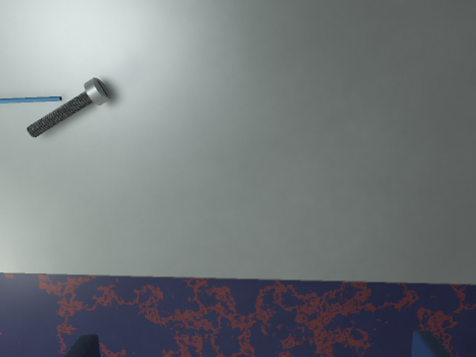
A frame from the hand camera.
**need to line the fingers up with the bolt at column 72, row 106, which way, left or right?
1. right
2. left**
2. left

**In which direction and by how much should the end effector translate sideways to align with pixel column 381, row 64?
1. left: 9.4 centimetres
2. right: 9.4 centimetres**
2. right: 9.4 centimetres

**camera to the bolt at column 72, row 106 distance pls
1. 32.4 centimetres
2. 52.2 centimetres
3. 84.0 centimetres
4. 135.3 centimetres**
1. 32.4 centimetres

